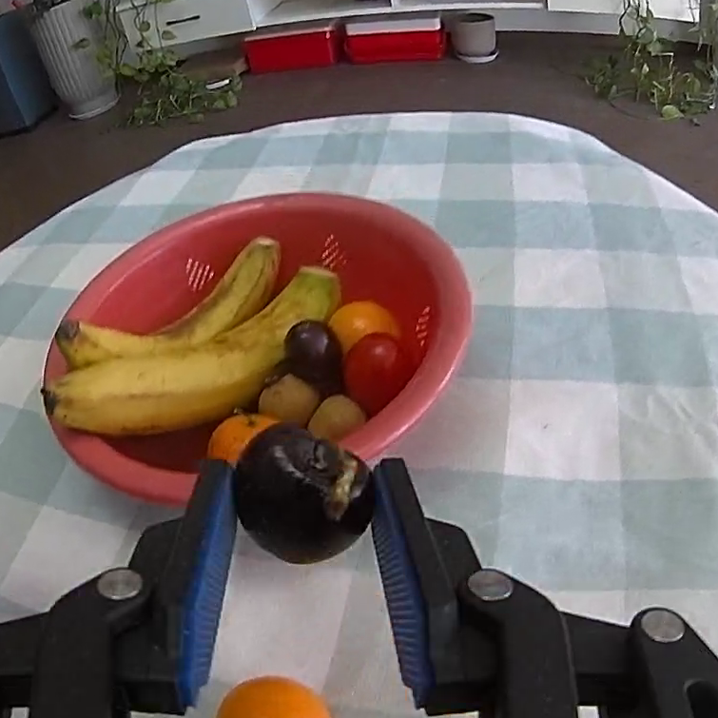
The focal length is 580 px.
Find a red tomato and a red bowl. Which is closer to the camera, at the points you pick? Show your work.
Red tomato: pixel (380, 365), depth ≈ 24.2 cm
Red bowl: pixel (385, 254), depth ≈ 29.2 cm
Depths: 24.2 < 29.2
Answer: red tomato
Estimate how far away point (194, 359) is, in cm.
24.8
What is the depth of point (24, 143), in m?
2.203
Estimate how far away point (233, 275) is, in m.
0.309
